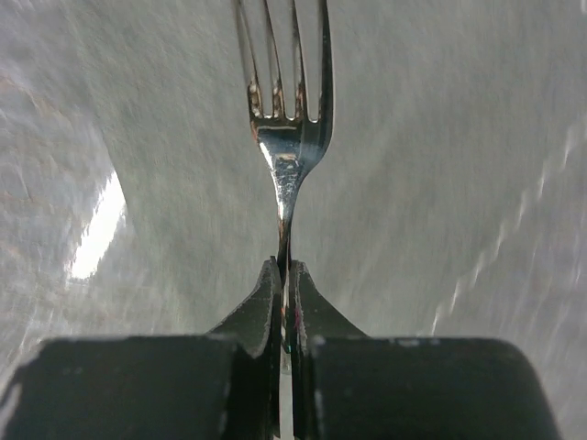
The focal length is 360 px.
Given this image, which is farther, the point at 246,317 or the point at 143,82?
the point at 143,82

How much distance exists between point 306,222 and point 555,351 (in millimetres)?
211

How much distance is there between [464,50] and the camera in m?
0.211

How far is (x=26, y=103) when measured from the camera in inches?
8.23

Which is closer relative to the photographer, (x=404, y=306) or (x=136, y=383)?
(x=136, y=383)

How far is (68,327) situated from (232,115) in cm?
18.1

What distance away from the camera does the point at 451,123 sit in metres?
0.220

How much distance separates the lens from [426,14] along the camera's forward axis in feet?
0.677

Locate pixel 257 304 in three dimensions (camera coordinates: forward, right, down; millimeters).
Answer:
(98, -9, 23)

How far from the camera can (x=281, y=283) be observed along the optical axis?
0.393ft

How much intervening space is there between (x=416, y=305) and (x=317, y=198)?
102mm

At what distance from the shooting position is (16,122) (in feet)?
0.693

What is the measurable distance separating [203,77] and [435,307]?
0.212 meters

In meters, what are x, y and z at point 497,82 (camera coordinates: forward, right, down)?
(0.216, 0.125, -0.084)

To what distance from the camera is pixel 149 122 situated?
0.697ft

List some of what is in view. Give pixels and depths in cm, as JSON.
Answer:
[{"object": "fork", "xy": [286, 137], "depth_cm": 12.7}]

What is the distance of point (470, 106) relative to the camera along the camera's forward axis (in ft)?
0.716
